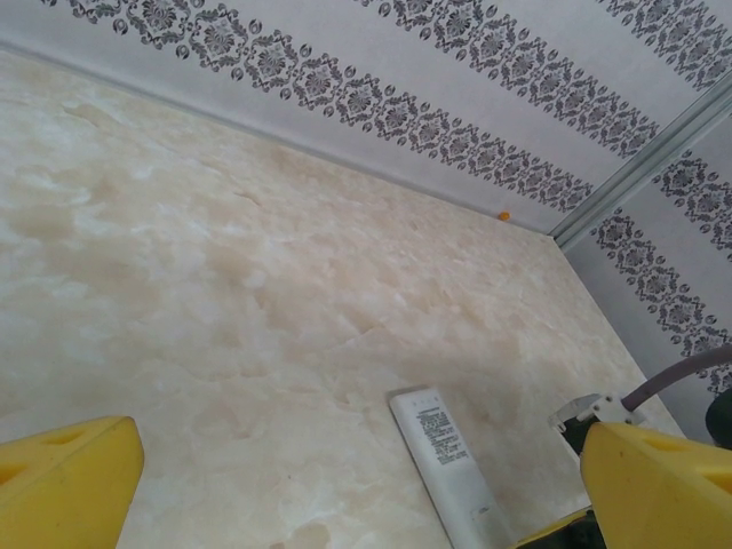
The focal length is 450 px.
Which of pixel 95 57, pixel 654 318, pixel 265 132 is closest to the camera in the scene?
pixel 95 57

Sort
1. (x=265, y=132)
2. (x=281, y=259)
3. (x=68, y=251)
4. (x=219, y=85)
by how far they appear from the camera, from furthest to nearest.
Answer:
1. (x=265, y=132)
2. (x=219, y=85)
3. (x=281, y=259)
4. (x=68, y=251)

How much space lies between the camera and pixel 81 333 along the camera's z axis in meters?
0.28

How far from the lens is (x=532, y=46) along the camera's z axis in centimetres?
57.0

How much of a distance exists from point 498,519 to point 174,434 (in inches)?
9.25

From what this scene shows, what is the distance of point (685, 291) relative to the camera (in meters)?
0.70

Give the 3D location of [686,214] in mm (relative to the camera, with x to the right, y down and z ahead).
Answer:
(528, -102, 714)

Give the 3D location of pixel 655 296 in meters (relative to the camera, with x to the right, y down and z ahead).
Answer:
(0.489, 0.030, 0.732)

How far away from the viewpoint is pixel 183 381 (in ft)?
0.95

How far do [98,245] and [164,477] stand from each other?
0.563 ft

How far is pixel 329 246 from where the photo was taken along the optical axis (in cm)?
46.2

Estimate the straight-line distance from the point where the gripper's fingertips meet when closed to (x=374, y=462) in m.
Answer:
0.25

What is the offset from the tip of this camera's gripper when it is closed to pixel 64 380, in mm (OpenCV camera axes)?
(-168, 24, 160)

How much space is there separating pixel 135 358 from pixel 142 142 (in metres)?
0.23

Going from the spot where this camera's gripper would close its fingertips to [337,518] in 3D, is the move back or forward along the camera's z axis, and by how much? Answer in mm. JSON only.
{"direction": "forward", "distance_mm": 191}

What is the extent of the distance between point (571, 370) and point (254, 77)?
1.698 feet

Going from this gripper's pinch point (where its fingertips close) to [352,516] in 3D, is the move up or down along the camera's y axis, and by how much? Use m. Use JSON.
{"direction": "down", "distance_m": 0.121}

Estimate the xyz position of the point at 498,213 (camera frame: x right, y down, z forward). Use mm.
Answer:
(249, -116, 802)

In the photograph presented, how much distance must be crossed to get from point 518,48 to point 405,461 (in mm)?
516

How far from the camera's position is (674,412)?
2.227 ft

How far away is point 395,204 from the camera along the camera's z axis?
59.2cm

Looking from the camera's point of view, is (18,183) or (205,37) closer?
(18,183)

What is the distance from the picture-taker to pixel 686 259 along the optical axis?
0.70 m

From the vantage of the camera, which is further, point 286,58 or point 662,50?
point 662,50

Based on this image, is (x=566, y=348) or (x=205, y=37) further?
(x=566, y=348)

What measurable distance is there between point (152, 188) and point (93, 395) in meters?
0.20

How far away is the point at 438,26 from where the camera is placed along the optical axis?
523 millimetres
